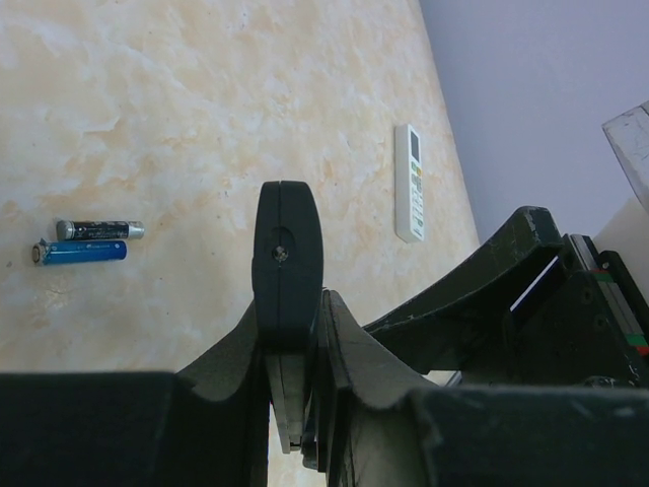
What's the camera depth reading for the surface at column 469, row 349? Report lengths in millimeters.
205 millimeters
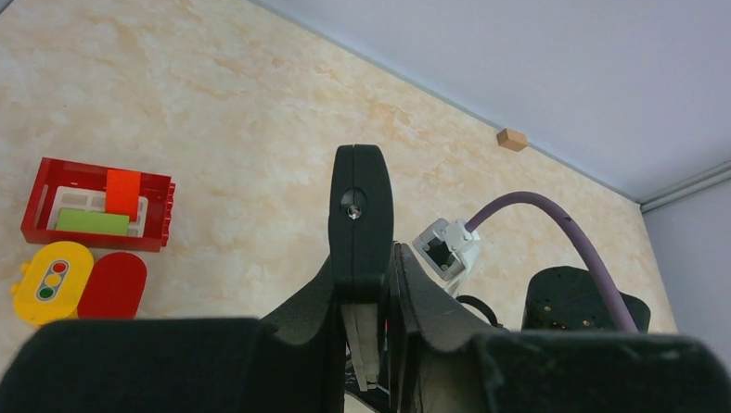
What's the camera depth reading for the surface at column 713, row 120? Report lengths in millimeters.
707 millimeters
